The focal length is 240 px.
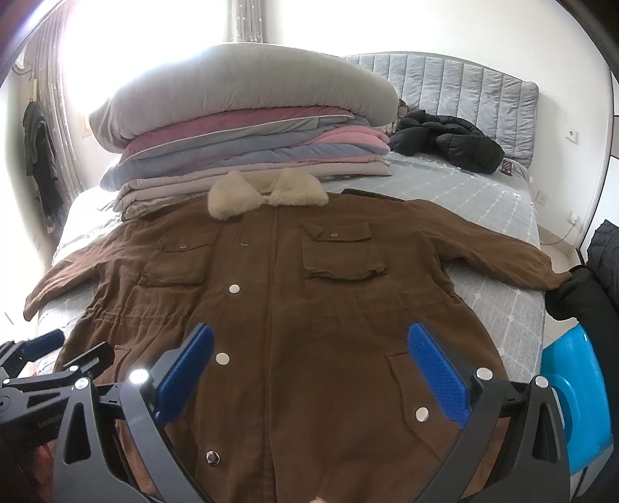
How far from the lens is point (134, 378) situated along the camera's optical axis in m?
0.060

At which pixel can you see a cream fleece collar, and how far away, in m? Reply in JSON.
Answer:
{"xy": [267, 194], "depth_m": 0.514}

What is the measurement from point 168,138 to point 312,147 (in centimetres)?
43.2

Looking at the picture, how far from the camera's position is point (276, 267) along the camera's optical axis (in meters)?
0.327

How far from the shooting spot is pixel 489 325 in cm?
26.0

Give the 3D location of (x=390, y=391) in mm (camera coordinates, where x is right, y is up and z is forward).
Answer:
(76, -128, 197)

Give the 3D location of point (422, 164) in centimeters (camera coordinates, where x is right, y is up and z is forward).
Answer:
(45.1, 38.7, 84.0)

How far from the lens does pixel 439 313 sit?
0.268 metres

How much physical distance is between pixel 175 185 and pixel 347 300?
0.519 metres

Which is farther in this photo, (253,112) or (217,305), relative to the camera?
(253,112)

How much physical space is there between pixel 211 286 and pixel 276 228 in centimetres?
15.7

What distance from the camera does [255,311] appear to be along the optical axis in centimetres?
26.7

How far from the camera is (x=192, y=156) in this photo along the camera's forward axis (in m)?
0.559

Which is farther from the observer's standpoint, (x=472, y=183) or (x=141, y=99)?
(x=472, y=183)

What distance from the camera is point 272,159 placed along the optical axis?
621 mm

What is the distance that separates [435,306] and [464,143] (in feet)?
3.009

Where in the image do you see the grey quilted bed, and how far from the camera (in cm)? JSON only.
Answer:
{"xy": [484, 201], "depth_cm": 57.6}

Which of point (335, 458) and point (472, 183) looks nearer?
point (335, 458)

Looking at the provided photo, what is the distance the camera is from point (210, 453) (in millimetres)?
140
